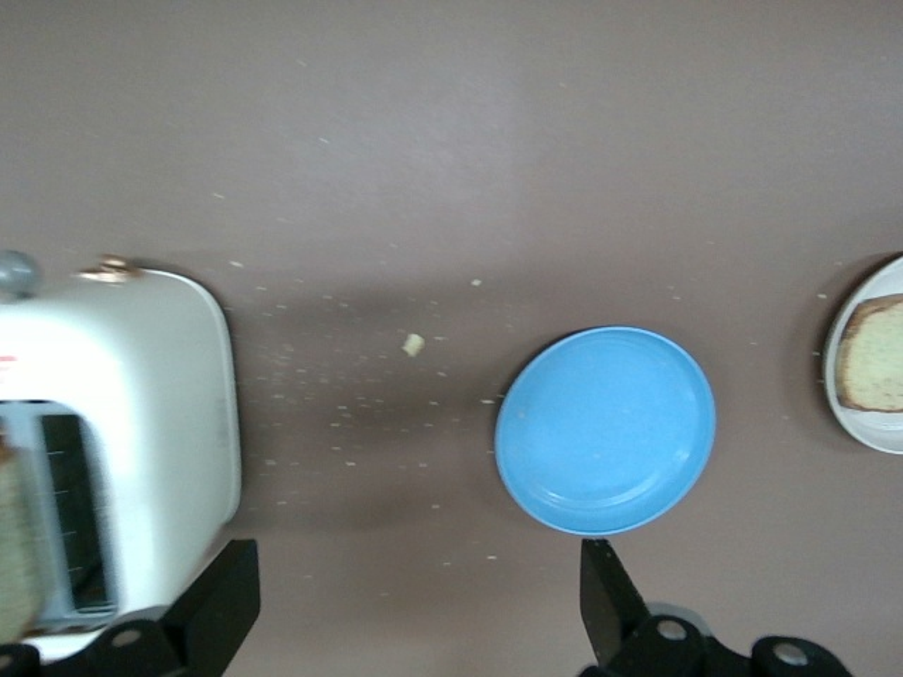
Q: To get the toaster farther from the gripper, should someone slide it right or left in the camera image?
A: left
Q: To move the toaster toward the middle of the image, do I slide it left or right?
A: right
